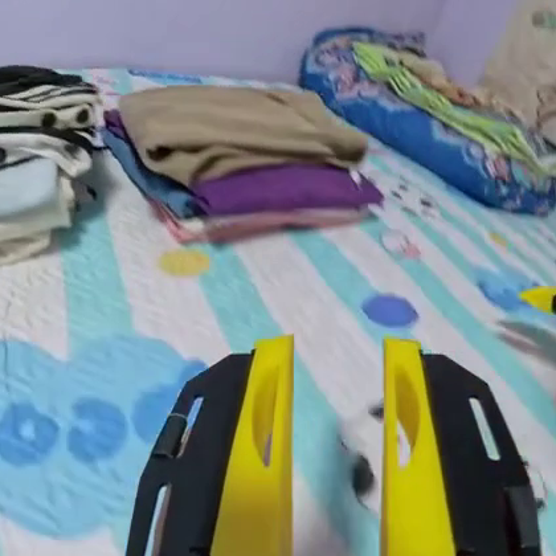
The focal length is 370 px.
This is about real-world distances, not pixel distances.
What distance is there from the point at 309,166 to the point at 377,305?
0.772 feet

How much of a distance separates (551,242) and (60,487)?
122.6cm

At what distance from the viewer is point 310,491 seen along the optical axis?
0.24 metres

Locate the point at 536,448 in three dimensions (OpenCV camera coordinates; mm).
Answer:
(280, 179, 309)

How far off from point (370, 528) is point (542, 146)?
52.91 inches

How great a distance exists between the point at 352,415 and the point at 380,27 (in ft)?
5.66

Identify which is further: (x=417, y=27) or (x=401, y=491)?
(x=417, y=27)

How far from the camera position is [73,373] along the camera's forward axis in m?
0.28

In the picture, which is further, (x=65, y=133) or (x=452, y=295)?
(x=452, y=295)

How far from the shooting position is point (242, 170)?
473 mm

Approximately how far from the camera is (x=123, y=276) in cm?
38.9

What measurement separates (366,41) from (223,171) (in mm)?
1290

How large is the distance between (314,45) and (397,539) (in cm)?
164.7

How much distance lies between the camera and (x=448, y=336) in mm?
433

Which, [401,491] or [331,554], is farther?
[331,554]

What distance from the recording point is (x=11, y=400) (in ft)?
0.81

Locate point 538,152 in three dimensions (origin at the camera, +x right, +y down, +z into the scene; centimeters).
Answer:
(85.2, -46.2, 103.2)

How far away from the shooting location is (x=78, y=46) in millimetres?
1042

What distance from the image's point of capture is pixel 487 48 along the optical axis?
1266 mm

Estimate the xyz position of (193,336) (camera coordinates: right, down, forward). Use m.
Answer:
(-0.079, 0.053, 0.343)

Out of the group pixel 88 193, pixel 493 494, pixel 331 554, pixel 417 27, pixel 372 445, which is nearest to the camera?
pixel 493 494

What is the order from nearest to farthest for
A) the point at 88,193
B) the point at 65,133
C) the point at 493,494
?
the point at 493,494, the point at 65,133, the point at 88,193

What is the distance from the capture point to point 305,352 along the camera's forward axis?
359mm
